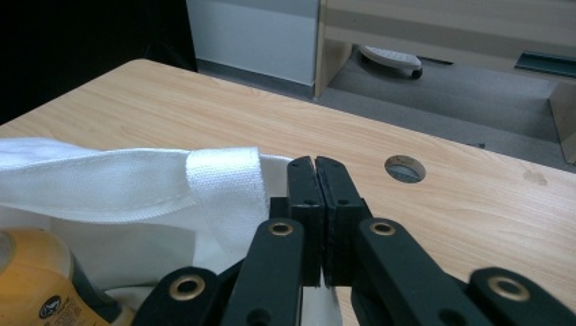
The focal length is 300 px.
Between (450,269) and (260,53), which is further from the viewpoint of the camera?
(260,53)

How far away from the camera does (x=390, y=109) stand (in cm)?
147.1

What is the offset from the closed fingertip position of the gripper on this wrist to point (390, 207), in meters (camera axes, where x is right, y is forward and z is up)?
(0.104, 0.210, -0.042)

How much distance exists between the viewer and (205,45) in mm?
1626

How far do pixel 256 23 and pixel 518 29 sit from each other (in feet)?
3.467

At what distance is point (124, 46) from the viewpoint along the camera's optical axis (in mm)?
1240

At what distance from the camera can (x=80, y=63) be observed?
1.109 m

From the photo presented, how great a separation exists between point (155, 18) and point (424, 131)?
1.299m

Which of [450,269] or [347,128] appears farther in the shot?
[347,128]

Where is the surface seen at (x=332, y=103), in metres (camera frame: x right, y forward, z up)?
(0.228, 1.510, 0.301)

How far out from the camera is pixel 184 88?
50.4 centimetres

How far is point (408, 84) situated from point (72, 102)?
5.215ft

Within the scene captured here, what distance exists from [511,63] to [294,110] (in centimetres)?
109.2

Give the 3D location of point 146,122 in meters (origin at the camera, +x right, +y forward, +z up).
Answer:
(-0.208, 0.433, 0.059)

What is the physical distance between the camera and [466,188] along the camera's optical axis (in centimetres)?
34.4

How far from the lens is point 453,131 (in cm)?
135.0

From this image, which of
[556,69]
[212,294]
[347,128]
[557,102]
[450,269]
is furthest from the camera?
[557,102]

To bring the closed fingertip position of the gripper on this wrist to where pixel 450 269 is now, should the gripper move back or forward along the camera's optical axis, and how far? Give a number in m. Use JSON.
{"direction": "forward", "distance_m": 0.158}

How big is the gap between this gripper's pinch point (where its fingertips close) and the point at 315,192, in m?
0.027

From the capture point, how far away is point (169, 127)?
426 millimetres

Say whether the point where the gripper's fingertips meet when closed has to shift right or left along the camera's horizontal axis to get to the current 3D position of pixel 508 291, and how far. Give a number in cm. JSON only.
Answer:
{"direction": "right", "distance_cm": 3.2}

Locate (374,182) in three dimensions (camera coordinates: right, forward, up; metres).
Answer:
(0.103, 0.349, -0.024)

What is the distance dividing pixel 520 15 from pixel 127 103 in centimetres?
125.1

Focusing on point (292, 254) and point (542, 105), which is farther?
point (542, 105)

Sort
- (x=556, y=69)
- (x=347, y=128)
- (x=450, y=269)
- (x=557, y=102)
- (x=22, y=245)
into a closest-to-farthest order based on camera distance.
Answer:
(x=22, y=245) < (x=450, y=269) < (x=347, y=128) < (x=556, y=69) < (x=557, y=102)

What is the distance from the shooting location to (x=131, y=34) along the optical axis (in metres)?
1.236

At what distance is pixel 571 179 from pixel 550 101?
62.41 inches
